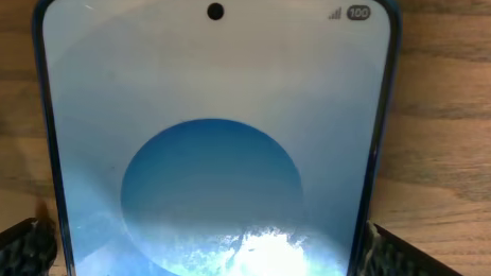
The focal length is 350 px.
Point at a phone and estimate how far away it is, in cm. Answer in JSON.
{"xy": [214, 82], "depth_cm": 7.4}
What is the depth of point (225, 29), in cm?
7.1
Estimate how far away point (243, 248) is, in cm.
8.8
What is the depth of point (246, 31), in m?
0.071
